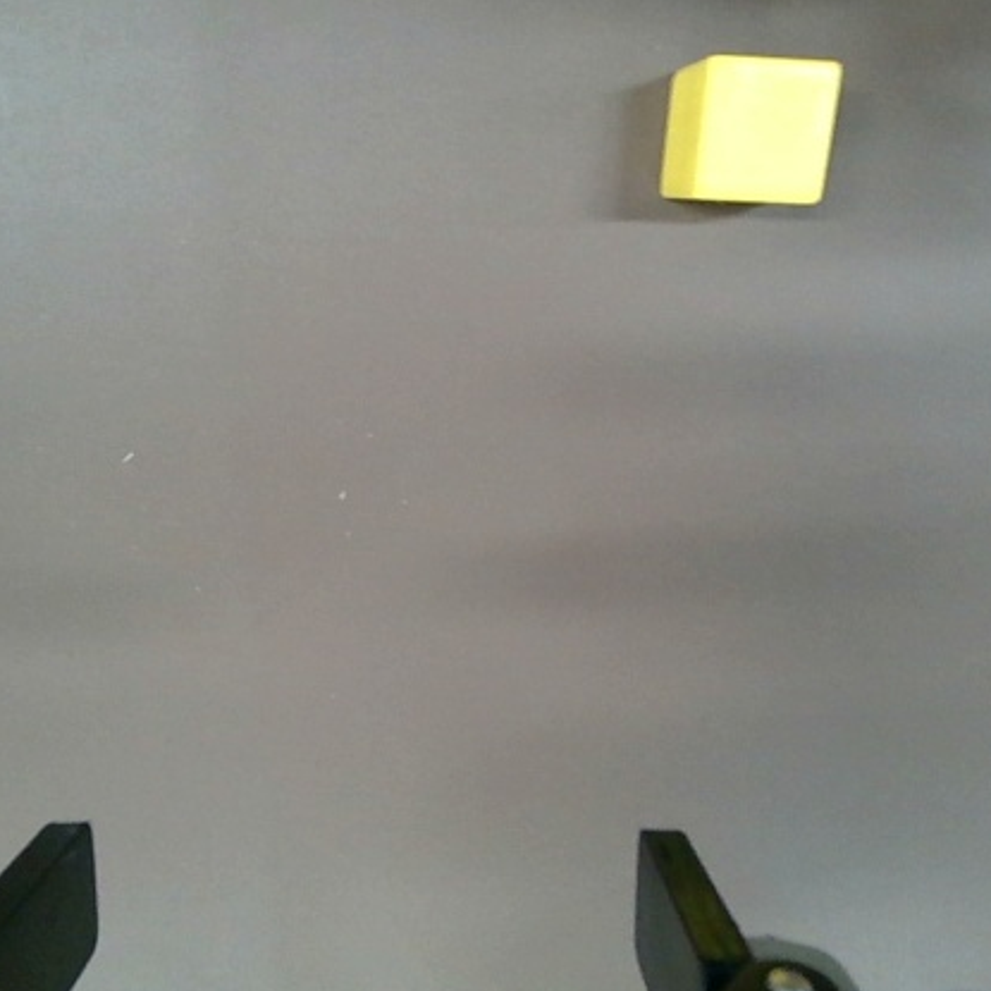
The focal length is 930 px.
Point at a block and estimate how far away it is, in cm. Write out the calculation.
Location: (751, 118)
Endpoints: (666, 124), (833, 135)
Size in the image = √((833 − 666)² + (135 − 124)²) = 167 px
True size ≈ 6.5 cm
Depth = focal length × true size ÷ size in the image = 930 × 6.5 ÷ 167 = 36.2 cm
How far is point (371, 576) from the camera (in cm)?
44.5
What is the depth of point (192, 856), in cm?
49.5
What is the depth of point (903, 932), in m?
0.529
